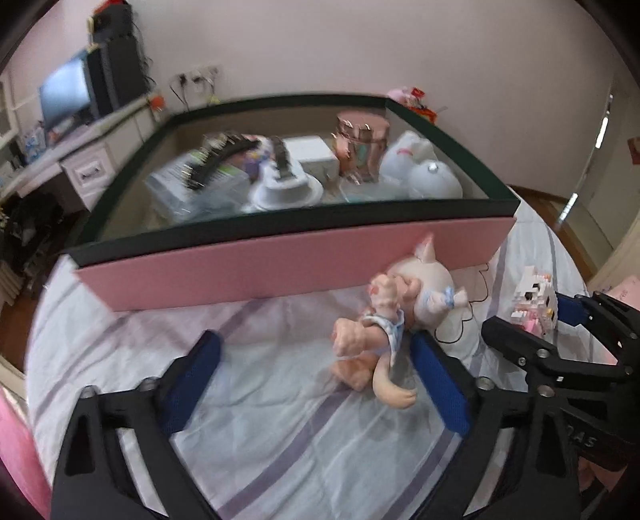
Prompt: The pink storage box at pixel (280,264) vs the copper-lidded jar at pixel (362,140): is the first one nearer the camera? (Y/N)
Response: Y.

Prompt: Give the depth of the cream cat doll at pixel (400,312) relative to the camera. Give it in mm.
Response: Approximately 98mm.

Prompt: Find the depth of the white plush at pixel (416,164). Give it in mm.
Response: Approximately 160mm.

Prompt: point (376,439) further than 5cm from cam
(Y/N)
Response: Y.

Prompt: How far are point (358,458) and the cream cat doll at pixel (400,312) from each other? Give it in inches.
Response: Approximately 2.7in.

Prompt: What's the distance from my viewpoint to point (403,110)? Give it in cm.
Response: Approximately 23.2cm.

